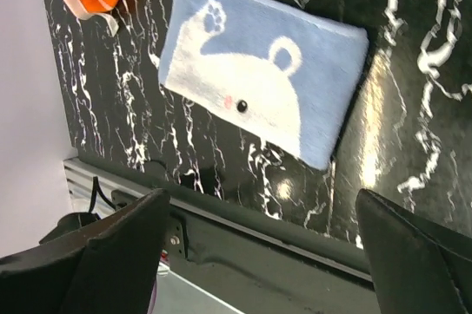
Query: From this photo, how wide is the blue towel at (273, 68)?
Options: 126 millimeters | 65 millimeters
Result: 126 millimeters
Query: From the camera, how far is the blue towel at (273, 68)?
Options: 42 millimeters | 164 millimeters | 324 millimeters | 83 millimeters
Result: 324 millimeters
